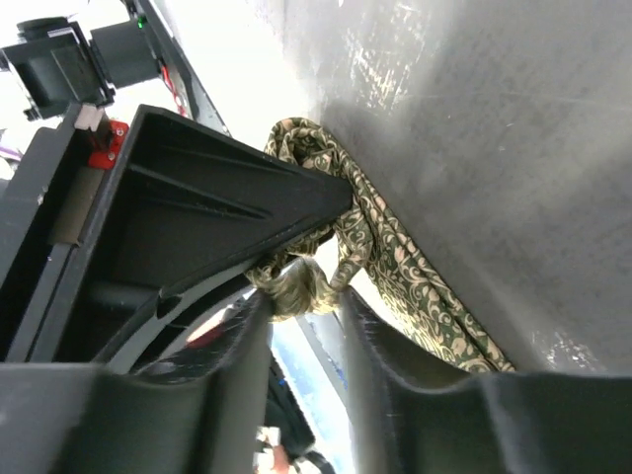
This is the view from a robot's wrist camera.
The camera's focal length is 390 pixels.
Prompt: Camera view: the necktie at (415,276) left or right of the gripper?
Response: That's right.

